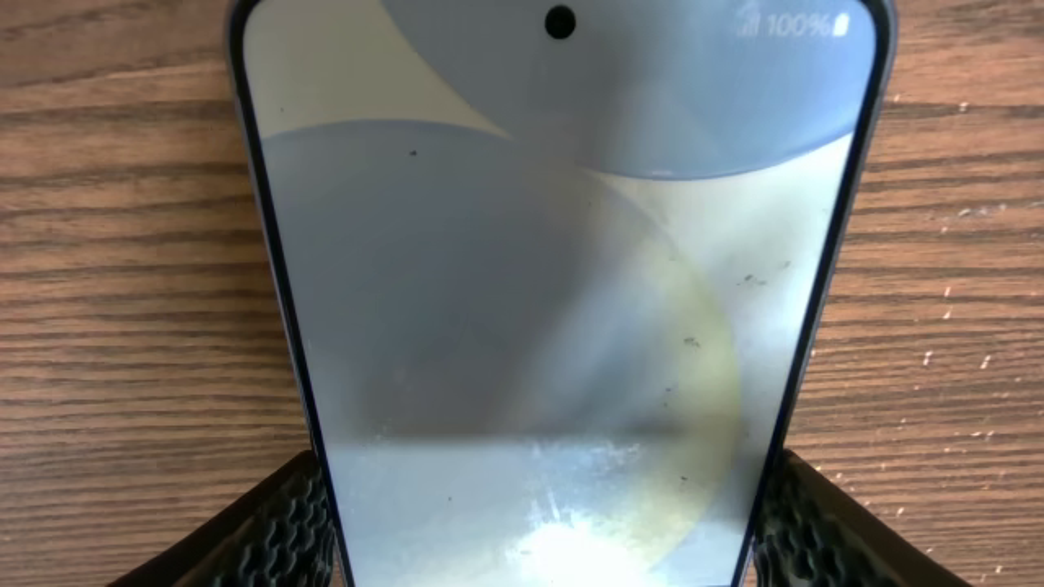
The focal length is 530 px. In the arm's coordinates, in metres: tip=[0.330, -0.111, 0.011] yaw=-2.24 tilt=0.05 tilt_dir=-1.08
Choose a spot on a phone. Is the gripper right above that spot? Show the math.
Phone: at (557, 173)
Spot straight below the gripper: (518, 483)
Gap right in the image: about 0.005 m
Gap up in the image: about 0.057 m
Image right, in the arm's axes = (cos(yaw), sin(yaw)) = (cos(-2.24), sin(-2.24)) = (-0.620, -0.784)
Image up, in the arm's axes = (-sin(yaw), cos(yaw)) = (0.784, -0.620)
Move = gap right * image right + gap up * image up = 0.005 * (-0.620, -0.784) + 0.057 * (0.784, -0.620) = (0.042, -0.039) m
Goal = tip + move = (0.330, -0.111) + (0.042, -0.039) = (0.372, -0.150) m
Length of the move = sqrt(0.042^2 + (-0.039)^2) = 0.057 m
Lined up (within 0.02 m)? 0.057 >= 0.02, so no
